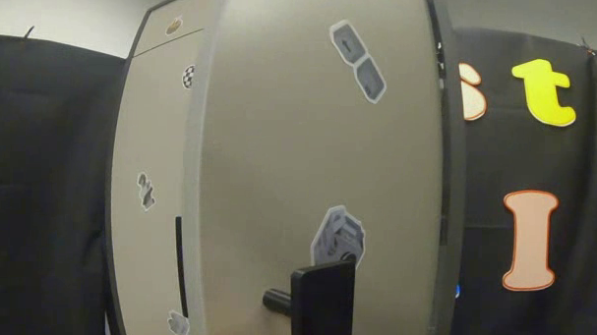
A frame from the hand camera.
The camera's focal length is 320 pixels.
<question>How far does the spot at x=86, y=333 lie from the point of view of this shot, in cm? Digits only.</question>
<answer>94.1</answer>
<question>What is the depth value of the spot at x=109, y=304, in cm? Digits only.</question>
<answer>108.1</answer>
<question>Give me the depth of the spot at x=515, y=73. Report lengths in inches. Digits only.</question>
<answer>33.0</answer>
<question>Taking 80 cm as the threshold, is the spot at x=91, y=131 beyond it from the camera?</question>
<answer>Yes.</answer>
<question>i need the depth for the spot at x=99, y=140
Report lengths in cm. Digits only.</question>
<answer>124.8</answer>
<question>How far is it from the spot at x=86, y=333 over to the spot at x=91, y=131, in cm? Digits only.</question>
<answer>99.6</answer>
